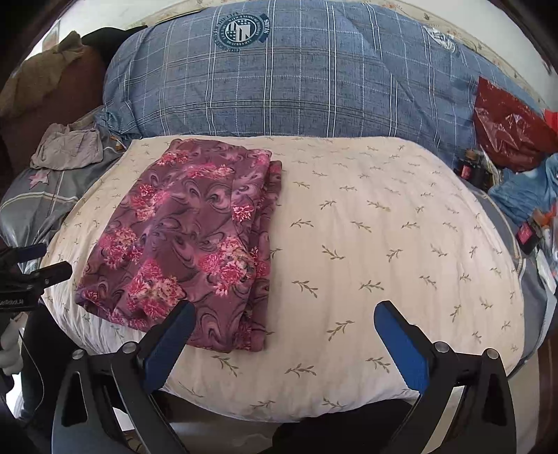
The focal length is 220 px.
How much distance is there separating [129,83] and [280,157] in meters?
0.587

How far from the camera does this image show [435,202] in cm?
27.6

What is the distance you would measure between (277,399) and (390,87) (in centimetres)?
62.4

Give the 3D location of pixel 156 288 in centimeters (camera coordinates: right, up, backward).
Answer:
(-10.7, -4.2, -15.6)

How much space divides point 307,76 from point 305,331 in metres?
0.530

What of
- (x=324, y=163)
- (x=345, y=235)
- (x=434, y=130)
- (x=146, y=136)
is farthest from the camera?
(x=146, y=136)

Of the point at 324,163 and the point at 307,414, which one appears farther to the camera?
the point at 324,163

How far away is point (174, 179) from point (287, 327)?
0.222 m

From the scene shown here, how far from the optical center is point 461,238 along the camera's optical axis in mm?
228

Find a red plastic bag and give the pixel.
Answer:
[506,129]

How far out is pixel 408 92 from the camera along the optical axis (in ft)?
1.233

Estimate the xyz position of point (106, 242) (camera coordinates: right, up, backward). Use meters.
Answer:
(-0.203, -0.004, -0.187)

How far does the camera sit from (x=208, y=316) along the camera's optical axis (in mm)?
153

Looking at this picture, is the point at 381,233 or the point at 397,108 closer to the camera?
the point at 381,233

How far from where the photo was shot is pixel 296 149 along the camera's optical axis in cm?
40.8

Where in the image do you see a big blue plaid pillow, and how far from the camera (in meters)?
(300, 87), 0.425 meters

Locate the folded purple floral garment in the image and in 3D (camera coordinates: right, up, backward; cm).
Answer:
(188, 241), at (-8.8, -0.2, -18.8)

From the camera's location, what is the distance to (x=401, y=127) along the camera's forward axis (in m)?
0.428

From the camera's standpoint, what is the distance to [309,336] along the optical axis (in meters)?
0.170

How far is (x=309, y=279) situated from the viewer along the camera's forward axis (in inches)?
7.84
